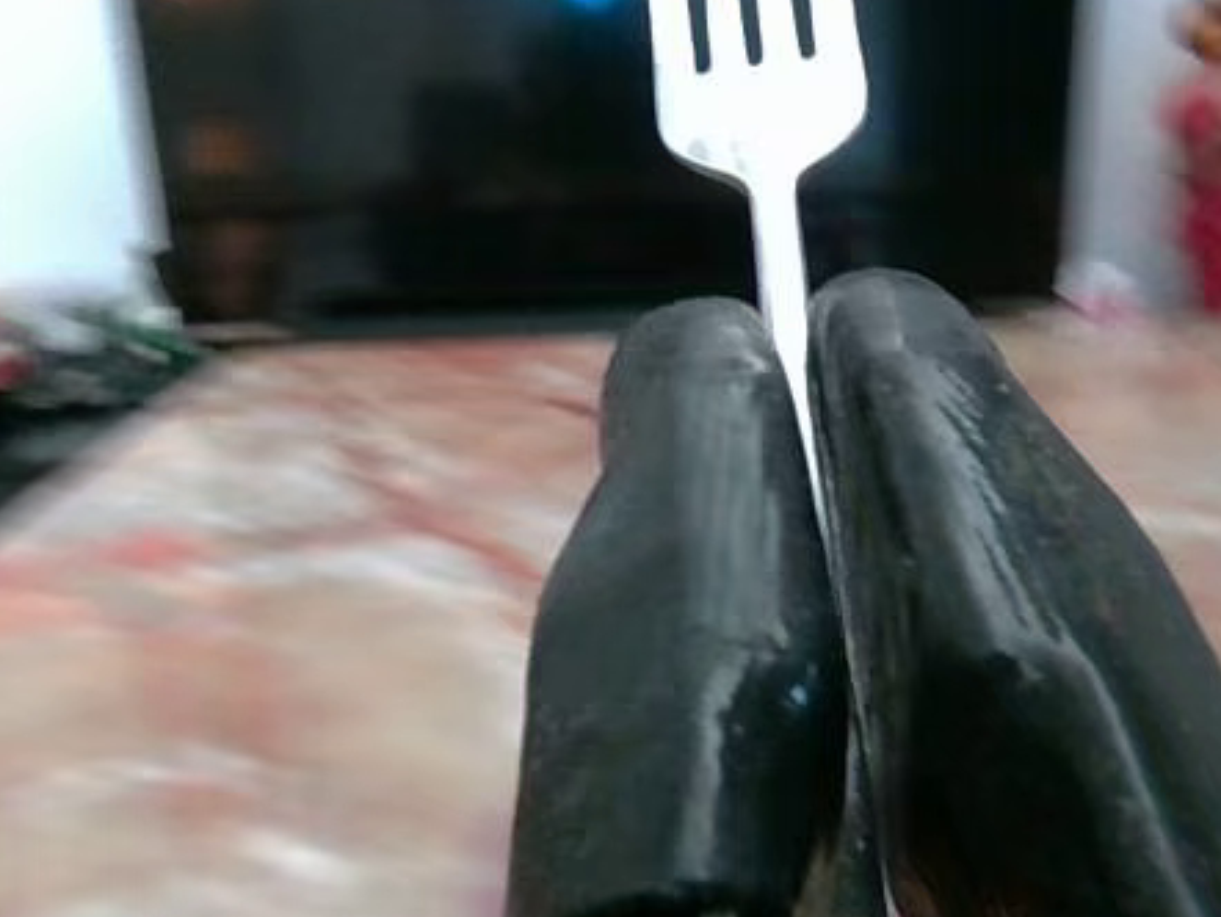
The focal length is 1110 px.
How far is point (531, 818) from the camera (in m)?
0.07
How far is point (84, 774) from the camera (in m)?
0.37
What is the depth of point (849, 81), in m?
0.12
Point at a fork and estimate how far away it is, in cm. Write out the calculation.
Location: (750, 125)
Edges: (660, 135), (859, 120)
Size in pixels = √((859 − 660)² + (135 − 120)²) = 200 px
Real size ≈ 2.1 cm
Distance from the camera = focal length × real size ÷ size in pixels = 1110 × 2.1 ÷ 200 = 11.7 cm
